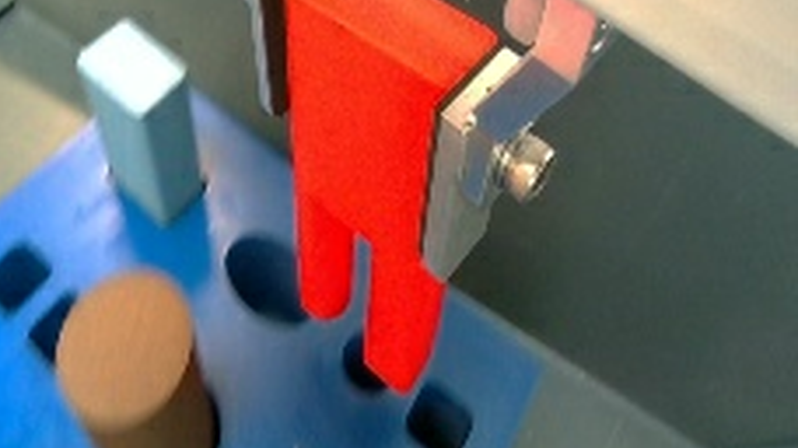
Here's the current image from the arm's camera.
Set the gripper width for the pale blue-grey cuboid: how wide is it? Round it.
Approx. 4 cm

Depth reading at the pale blue-grey cuboid? Round it.
Approx. 21 cm

